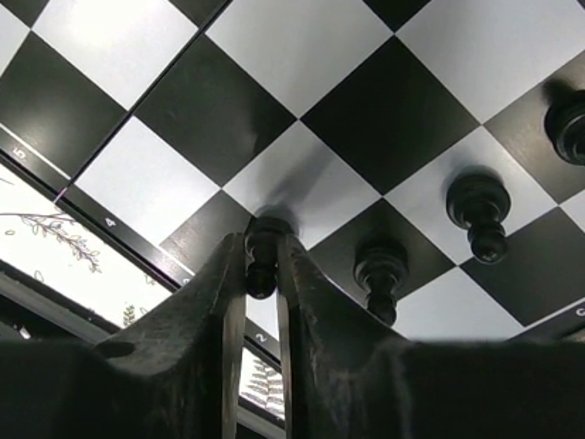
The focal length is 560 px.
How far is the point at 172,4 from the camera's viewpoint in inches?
4.97

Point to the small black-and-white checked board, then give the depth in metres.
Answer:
(302, 46), 0.129 metres

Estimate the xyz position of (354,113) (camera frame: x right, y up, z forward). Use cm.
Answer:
(1.5, 2.6, 13.7)

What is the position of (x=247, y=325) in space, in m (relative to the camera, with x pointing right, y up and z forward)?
(-0.015, -0.035, 0.187)

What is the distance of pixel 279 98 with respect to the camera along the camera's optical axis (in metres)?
0.137

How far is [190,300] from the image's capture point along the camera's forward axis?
10.0 cm

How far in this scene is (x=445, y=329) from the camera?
0.177 m

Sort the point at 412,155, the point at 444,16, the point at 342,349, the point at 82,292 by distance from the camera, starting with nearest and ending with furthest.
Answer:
the point at 342,349, the point at 444,16, the point at 412,155, the point at 82,292

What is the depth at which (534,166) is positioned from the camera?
14.0cm

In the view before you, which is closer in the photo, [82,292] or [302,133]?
[302,133]

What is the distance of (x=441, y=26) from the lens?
12.2 centimetres

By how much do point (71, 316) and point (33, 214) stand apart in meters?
0.051

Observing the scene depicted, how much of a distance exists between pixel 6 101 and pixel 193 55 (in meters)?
0.057

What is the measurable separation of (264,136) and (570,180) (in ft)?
0.255

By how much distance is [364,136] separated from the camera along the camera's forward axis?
14.1cm

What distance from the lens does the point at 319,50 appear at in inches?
5.07

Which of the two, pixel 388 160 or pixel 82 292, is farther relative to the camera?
pixel 82 292

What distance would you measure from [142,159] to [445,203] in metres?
0.083
